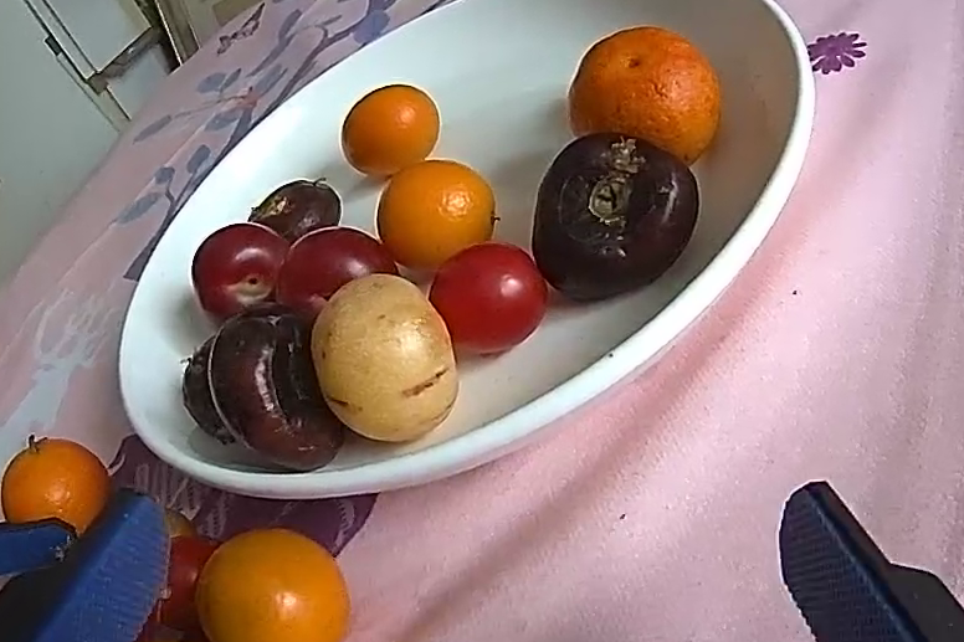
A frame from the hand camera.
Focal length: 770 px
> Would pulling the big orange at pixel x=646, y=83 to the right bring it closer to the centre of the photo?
no
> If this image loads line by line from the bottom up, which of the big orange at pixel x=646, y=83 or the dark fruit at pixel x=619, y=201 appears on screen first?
the dark fruit
